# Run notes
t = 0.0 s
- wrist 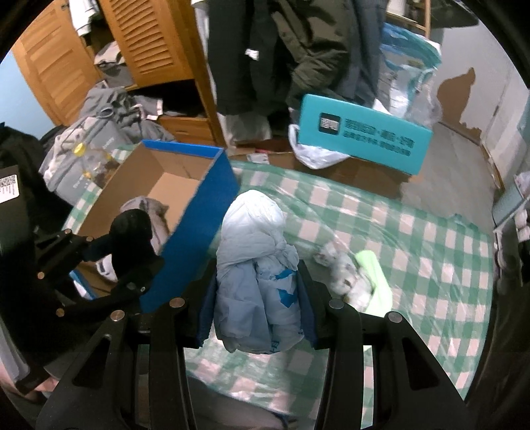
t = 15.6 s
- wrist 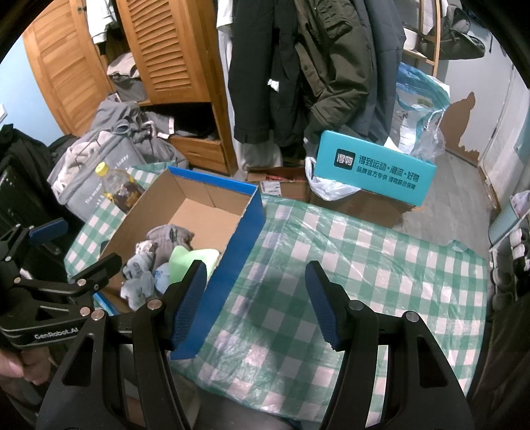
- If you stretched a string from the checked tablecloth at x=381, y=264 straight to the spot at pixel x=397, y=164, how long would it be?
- 0.272 meters
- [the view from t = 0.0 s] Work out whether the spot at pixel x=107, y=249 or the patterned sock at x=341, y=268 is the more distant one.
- the patterned sock at x=341, y=268
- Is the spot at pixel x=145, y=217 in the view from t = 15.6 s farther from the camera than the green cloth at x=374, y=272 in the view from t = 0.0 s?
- yes
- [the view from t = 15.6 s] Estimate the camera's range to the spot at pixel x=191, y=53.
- 0.519 meters
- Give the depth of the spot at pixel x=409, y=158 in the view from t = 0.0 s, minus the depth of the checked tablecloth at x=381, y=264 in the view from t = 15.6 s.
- 0.054 meters
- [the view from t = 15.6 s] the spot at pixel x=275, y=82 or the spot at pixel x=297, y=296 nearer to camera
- the spot at pixel x=297, y=296
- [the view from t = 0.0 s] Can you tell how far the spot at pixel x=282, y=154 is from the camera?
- 0.713 meters
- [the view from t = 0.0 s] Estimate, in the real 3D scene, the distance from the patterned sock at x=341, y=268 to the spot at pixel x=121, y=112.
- 1.080 meters
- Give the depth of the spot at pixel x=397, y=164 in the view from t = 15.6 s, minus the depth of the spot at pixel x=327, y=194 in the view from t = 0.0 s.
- 0.071 meters
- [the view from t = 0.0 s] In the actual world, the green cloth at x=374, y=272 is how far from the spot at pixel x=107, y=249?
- 0.350 meters
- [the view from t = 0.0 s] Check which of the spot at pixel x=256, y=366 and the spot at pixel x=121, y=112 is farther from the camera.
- the spot at pixel x=121, y=112
